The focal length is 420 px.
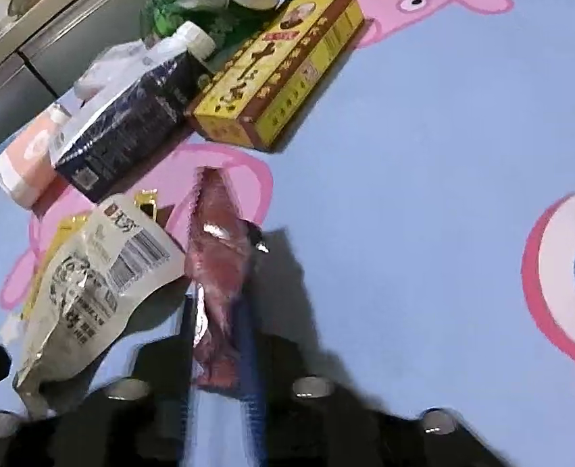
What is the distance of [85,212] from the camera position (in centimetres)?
26.5

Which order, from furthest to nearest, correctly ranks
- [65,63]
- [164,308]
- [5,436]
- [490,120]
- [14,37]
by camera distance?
1. [65,63]
2. [14,37]
3. [164,308]
4. [490,120]
5. [5,436]

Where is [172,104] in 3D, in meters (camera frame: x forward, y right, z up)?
(0.247, -0.072, 0.082)

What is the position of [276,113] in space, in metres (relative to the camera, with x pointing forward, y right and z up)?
(0.209, -0.005, 0.062)

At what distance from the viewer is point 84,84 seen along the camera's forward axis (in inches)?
13.07

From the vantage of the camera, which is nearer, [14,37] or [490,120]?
[490,120]

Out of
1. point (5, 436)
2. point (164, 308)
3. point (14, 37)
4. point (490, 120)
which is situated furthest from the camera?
point (14, 37)

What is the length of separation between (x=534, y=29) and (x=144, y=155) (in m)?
0.255

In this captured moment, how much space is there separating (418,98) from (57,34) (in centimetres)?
75.3

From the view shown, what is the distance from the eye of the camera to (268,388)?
0.270 ft

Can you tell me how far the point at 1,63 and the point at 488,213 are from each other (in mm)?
850

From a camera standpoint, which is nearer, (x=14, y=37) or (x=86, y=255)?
(x=86, y=255)

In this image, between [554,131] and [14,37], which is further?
[14,37]

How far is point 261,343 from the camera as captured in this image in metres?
0.099

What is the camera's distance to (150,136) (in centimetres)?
25.2

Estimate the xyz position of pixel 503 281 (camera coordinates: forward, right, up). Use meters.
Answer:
(0.131, 0.077, -0.018)

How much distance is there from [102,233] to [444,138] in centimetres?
17.5

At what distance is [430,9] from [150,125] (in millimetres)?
197

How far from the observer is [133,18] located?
705 mm

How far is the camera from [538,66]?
0.543 ft

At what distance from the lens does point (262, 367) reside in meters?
0.090

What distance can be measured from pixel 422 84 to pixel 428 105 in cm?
1.6

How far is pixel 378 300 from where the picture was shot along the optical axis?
149mm
